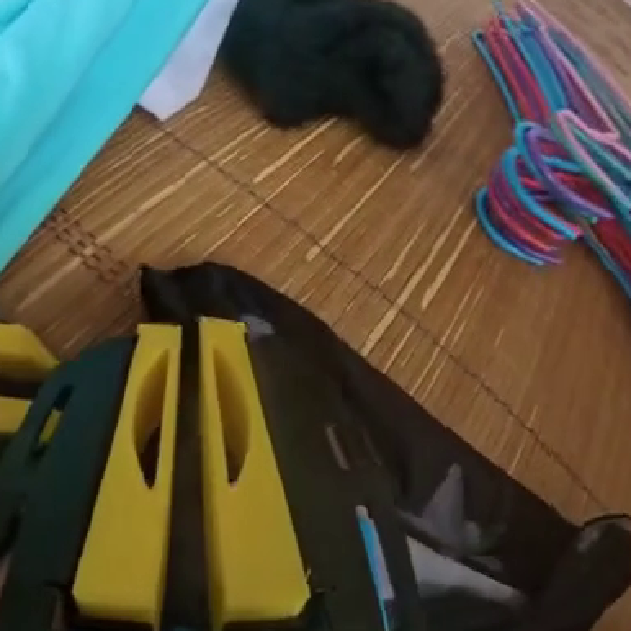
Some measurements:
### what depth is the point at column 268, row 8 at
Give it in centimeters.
28.8 cm

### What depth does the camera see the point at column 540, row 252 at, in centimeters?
32.1 cm

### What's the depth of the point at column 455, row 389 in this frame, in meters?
0.259 m

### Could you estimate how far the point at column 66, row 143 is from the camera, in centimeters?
21.1 cm

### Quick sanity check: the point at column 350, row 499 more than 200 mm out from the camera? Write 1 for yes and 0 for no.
0

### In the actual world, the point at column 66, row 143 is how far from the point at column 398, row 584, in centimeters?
24.8 cm

